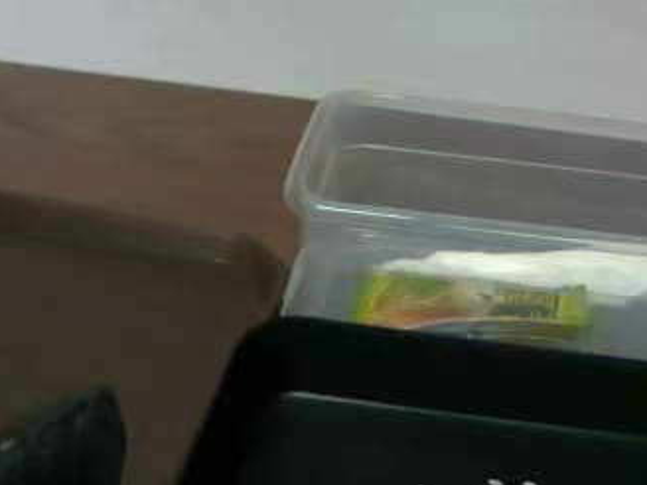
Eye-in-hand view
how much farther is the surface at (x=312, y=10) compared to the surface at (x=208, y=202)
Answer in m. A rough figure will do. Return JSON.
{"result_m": 0.11}
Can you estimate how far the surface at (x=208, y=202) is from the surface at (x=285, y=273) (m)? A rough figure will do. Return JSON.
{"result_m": 0.10}
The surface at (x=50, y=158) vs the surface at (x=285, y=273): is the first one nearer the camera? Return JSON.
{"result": false}
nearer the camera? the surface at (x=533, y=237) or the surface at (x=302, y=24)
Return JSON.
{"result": "surface at (x=533, y=237)"}
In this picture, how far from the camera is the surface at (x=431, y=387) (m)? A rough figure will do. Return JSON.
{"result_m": 0.30}
